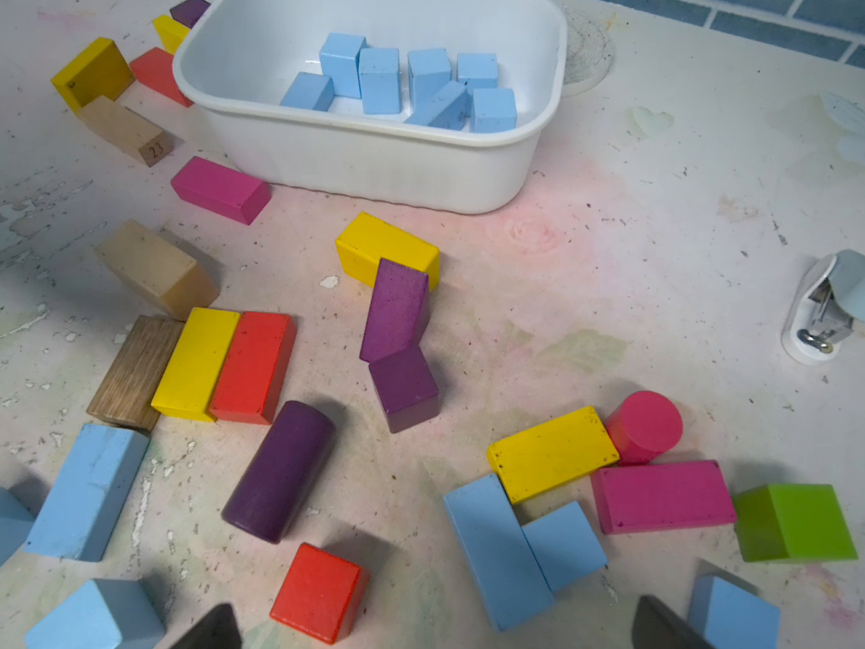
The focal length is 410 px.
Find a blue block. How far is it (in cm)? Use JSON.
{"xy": [90, 490], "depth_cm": 20.3}
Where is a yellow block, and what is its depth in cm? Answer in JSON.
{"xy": [557, 452], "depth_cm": 20.9}
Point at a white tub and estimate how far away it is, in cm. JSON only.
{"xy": [344, 152], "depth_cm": 26.2}
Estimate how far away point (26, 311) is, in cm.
26.4
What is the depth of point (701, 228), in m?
0.291
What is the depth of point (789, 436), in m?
0.229
